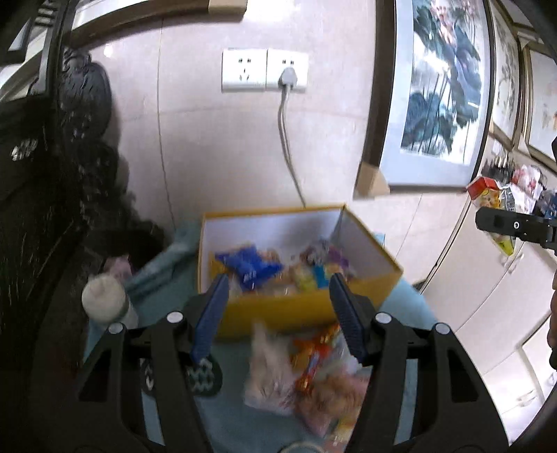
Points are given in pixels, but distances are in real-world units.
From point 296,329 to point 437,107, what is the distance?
2.206 feet

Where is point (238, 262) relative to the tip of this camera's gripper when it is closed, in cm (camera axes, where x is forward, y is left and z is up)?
(24.2, 6.9, -3.5)

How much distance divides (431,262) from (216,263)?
45.07 inches

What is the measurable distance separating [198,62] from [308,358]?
514 mm

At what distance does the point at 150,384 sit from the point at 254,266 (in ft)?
0.912

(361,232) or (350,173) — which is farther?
(350,173)

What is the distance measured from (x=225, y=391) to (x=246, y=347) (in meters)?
0.087

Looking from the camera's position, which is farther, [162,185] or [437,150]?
[437,150]

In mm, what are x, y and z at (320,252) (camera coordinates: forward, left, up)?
(470, -95, -66)

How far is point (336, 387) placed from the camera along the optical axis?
0.681 ft

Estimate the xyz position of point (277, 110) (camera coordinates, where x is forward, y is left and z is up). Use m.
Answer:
(0.391, 0.001, 0.226)

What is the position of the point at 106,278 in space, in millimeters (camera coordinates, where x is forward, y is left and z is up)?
(245, 265, -86)

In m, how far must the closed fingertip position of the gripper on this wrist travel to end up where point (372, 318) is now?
0.068

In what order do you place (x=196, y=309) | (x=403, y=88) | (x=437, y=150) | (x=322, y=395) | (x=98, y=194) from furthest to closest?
1. (x=437, y=150)
2. (x=403, y=88)
3. (x=98, y=194)
4. (x=322, y=395)
5. (x=196, y=309)

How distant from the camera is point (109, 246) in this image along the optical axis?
35.9 cm

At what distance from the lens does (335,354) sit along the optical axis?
0.842ft

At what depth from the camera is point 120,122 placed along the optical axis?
1.022 feet

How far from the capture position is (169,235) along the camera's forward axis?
0.482 meters

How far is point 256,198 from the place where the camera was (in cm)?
49.1

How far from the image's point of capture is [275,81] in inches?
13.85

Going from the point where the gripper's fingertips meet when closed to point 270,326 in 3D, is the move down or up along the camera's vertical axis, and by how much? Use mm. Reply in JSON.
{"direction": "down", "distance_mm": 120}

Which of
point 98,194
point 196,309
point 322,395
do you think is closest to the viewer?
point 196,309

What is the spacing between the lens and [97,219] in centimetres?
32.5

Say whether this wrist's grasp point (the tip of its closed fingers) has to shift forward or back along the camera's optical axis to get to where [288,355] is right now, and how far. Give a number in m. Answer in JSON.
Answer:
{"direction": "forward", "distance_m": 0.143}

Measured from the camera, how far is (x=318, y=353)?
24.0 cm

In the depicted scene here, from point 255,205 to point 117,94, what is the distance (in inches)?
16.07

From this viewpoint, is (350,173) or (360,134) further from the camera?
(350,173)
